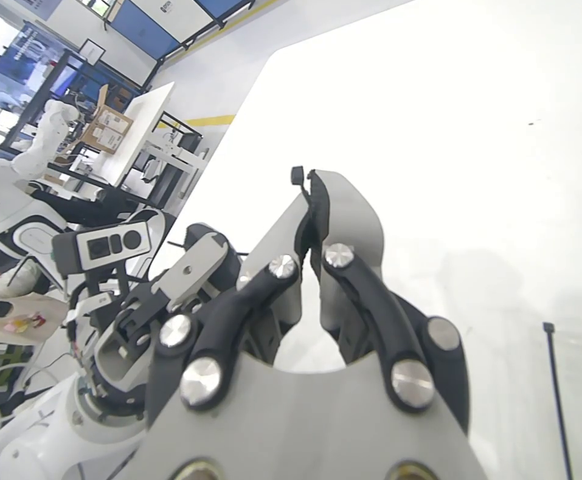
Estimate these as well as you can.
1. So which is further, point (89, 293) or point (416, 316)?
Point (89, 293)
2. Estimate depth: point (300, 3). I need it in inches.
78.9 in
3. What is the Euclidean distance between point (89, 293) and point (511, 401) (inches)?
12.1 in
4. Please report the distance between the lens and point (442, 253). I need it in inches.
9.1 in
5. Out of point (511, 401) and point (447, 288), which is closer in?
Point (511, 401)
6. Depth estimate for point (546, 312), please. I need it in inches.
6.8 in
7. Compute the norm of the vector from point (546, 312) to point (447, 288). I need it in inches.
2.5 in
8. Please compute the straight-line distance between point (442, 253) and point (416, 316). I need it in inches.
7.2 in
